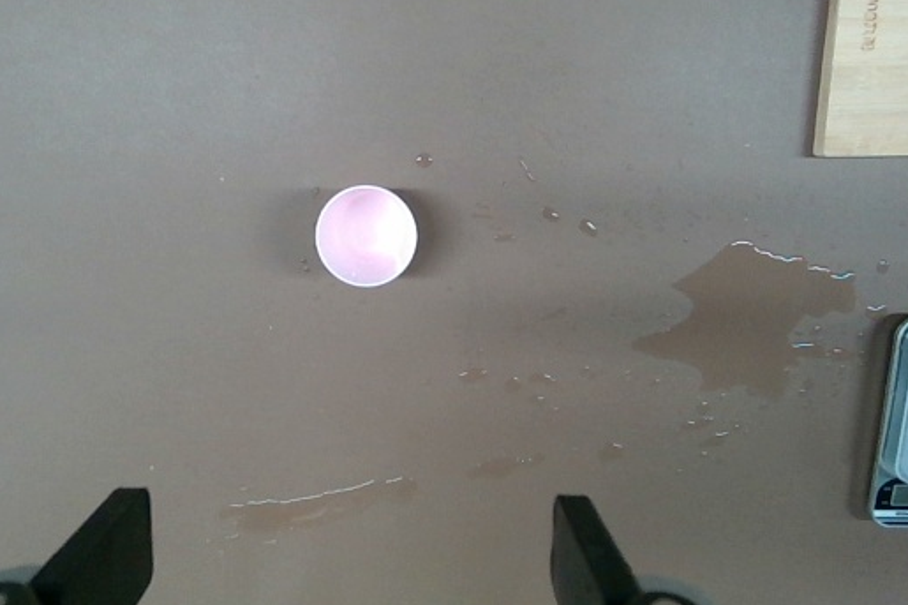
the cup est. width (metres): 0.08
